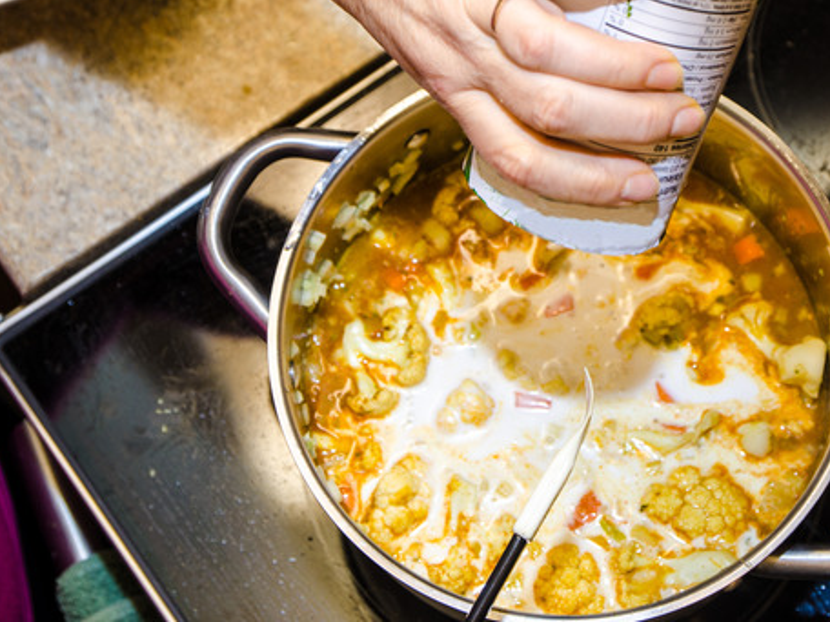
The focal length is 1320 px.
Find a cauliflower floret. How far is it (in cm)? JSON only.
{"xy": [699, 504], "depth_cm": 57.7}
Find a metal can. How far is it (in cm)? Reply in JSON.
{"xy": [670, 17], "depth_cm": 42.5}
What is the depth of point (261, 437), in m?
0.603
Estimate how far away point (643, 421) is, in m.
0.603
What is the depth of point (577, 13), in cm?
43.6
